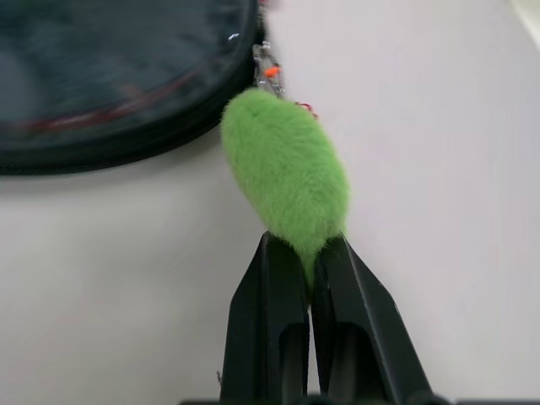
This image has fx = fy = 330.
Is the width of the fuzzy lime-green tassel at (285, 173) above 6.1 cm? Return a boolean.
False
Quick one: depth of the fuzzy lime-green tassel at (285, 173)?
About 80 mm.
